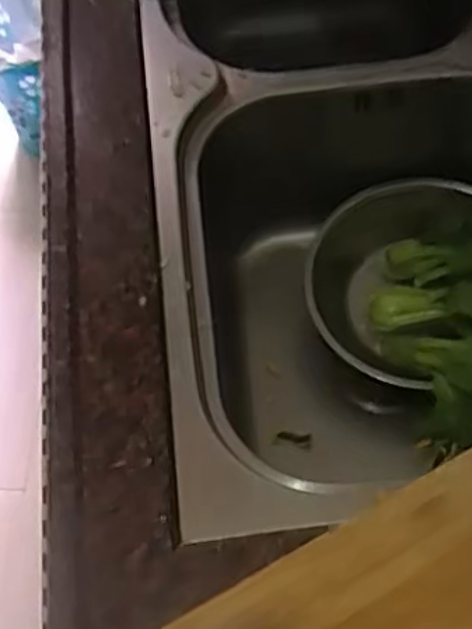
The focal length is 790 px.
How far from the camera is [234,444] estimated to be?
58.9 cm

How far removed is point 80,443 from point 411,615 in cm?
27.0

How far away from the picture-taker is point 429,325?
805 millimetres

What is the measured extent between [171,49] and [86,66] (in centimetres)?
8.1

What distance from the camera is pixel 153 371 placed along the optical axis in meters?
0.61

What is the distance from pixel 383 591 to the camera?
0.49 meters

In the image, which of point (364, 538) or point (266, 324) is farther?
point (266, 324)

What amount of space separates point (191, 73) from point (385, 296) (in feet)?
0.92

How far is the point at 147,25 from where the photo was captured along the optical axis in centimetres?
82.2

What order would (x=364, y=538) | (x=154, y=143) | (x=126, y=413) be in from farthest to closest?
(x=154, y=143), (x=126, y=413), (x=364, y=538)

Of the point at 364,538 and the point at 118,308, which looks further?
the point at 118,308

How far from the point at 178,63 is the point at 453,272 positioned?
1.070 ft

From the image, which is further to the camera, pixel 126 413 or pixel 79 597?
pixel 126 413

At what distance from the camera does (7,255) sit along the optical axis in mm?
1741

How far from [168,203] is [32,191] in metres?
1.06

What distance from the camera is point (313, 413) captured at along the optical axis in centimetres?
79.4

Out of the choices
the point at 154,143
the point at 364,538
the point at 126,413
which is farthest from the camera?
the point at 154,143

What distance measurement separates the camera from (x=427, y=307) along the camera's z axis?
798 mm

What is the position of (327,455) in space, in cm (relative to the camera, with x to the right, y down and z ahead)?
(9.2, 14.3, 77.8)

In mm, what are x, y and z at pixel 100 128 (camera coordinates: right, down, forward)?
(-118, -160, 753)

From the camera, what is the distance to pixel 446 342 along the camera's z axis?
77.5cm

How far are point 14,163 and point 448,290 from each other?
3.837 ft

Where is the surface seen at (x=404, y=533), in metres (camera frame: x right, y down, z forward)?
(0.113, 0.146, 0.509)
